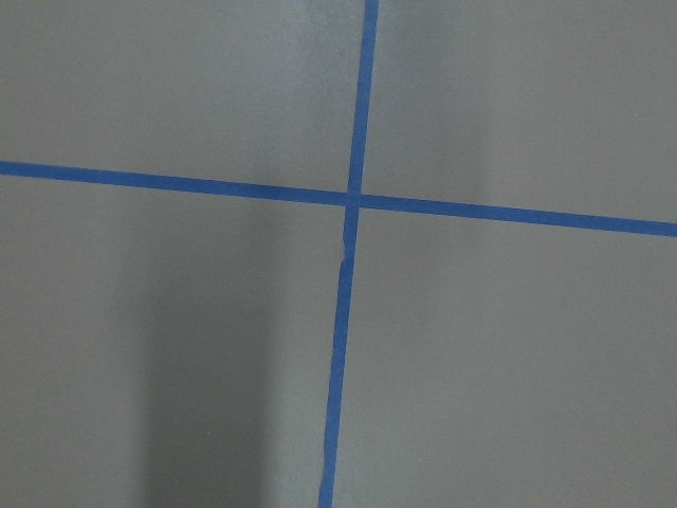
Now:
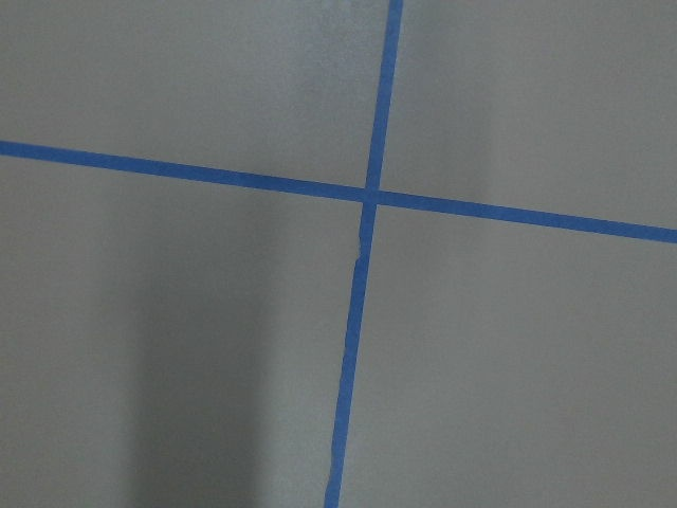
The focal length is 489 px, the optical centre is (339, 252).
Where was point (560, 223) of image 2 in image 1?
[539, 219]
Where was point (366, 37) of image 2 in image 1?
[343, 47]
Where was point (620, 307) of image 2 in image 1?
[603, 299]
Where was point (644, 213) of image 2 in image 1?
[623, 206]
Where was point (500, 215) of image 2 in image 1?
[481, 213]
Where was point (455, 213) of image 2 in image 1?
[436, 213]
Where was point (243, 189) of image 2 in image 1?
[230, 198]
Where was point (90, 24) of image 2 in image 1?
[79, 47]
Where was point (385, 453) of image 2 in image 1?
[376, 450]
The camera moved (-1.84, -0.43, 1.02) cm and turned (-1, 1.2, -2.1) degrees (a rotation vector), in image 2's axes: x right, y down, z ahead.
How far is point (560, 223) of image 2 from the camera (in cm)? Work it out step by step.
Match in image 1: (539, 219)
Lens distortion: small
Without the rotation = (539, 219) rotated by (1, -1.2, 2.1) degrees = (529, 218)
Disparity in x = 529 - 560 = -31 px
Pixels from centre = 529 - 339 = 190 px
Depth = (focal length * move right - pixels from centre * move ahead) / disparity = (489 * (-1.84) - 190 * 1.02) / (-31) = (-899.76 - 193.8) / (-31) = -1093.56 / (-31) = 35.3 cm
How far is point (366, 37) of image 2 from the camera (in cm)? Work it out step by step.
Match in image 1: (343, 47)
Lens distortion: small
Without the rotation = (343, 47) rotated by (1, -1.2, 2.1) degrees = (340, 37)
Disparity in x = 340 - 366 = -26 px
Pixels from centre = 340 - 339 = 1 px
Depth = (focal length * move right - pixels from centre * move ahead) / disparity = (489 * (-1.84) - 1 * 1.02) / (-26) = (-899.76 - 1.02) / (-26) = -900.78 / (-26) = 34.6 cm
